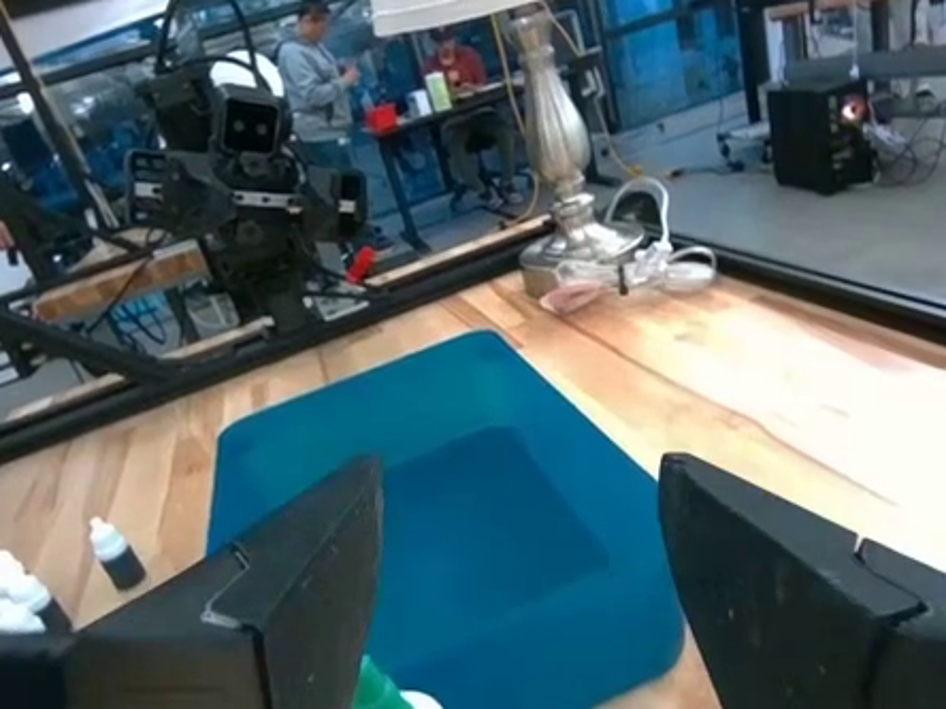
<question>distance from camera to the small bottle seen at (116, 554), in millimeters? Just the number.</question>
<answer>415</answer>
<question>In end-effector terms, how much left/right and up/down until the tool tip points at the small bottle seen at (116, 554), in millimeters? Just the number. Positive means right and down.</question>
<answer>-223, 191</answer>
